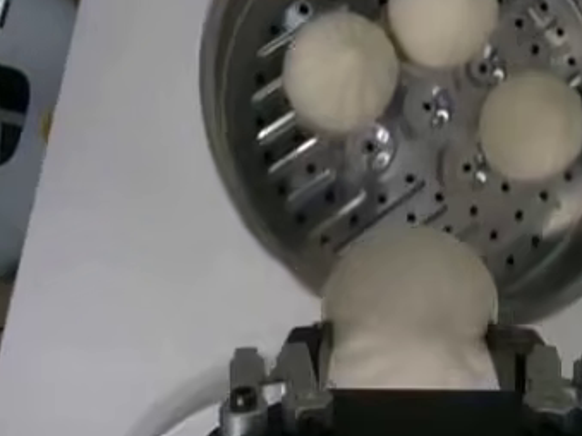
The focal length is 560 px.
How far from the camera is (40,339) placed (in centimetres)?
52.5

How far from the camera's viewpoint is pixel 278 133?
387mm

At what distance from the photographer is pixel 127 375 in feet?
1.720

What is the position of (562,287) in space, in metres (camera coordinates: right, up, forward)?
(0.165, -0.043, 0.323)

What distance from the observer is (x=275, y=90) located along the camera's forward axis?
388 millimetres

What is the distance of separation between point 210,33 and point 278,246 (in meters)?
0.124

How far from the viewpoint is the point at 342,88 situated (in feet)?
1.151

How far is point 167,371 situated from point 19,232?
25.68 inches

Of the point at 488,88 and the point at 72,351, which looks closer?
the point at 488,88

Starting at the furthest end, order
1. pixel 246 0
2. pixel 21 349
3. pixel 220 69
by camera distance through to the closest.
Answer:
pixel 21 349 > pixel 246 0 > pixel 220 69

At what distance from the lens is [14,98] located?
3.390 ft

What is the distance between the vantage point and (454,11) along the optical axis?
0.356m

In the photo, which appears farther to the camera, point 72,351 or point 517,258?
point 72,351

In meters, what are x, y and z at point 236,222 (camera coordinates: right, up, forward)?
(-0.048, -0.004, 0.534)

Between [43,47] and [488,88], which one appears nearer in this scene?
[488,88]

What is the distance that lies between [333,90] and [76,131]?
0.930 ft

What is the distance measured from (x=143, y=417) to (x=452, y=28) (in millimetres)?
414

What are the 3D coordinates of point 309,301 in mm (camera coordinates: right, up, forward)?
(19, -77, 530)

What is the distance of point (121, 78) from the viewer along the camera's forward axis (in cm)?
54.0

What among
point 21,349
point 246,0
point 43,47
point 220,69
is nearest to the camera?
point 220,69

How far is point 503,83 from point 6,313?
1.157 meters

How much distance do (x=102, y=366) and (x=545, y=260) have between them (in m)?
0.384

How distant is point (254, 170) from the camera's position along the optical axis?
0.379 metres
